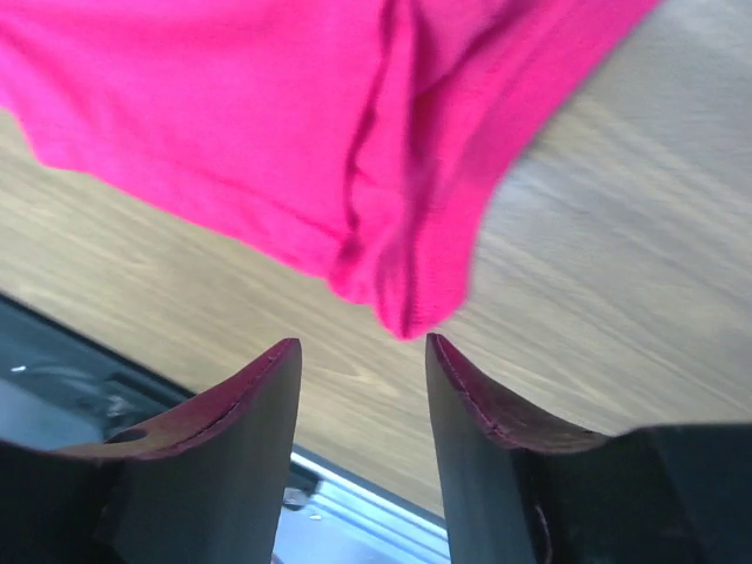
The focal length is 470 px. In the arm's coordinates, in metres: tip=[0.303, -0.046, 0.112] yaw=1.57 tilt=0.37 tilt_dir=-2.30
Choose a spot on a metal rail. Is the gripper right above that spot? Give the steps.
Metal rail: at (353, 511)
Spot straight below the gripper: (413, 229)
Offset right in the picture ≈ -0.050 m
Offset up in the picture ≈ -0.304 m
Picture right, in the arm's axes = (cos(yaw), sin(yaw)) = (cos(1.57), sin(1.57)) = (0.001, 1.000)
Picture up, in the arm's axes = (-sin(yaw), cos(yaw)) = (-1.000, 0.001)
Move = offset right × picture right + offset up × picture up = -0.050 × (0.001, 1.000) + (-0.304) × (-1.000, 0.001) = (0.304, -0.050) m
New position = tip + move = (0.303, -0.046) + (0.304, -0.050) = (0.607, -0.096) m
Length of the move = √(0.304² + (-0.050)²) = 0.308 m
Lined up (within 0.02 m)? 0.308 ≥ 0.02, so no
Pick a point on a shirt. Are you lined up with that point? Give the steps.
Shirt: at (259, 129)
Spot straight below the gripper: (413, 229)
Offset right in the picture ≈ -0.068 m
Offset up in the picture ≈ 0.041 m
Picture right, in the arm's axes = (cos(yaw), sin(yaw)) = (cos(1.57), sin(1.57)) = (0.001, 1.000)
Picture up, in the arm's axes = (-sin(yaw), cos(yaw)) = (-1.000, 0.001)
Move = offset right × picture right + offset up × picture up = -0.068 × (0.001, 1.000) + 0.041 × (-1.000, 0.001) = (-0.041, -0.068) m
New position = tip + move = (0.303, -0.046) + (-0.041, -0.068) = (0.262, -0.114) m
Length of the move = √((-0.041)² + (-0.068)²) = 0.079 m
Lined up (within 0.02 m)? 0.079 ≥ 0.02, so no
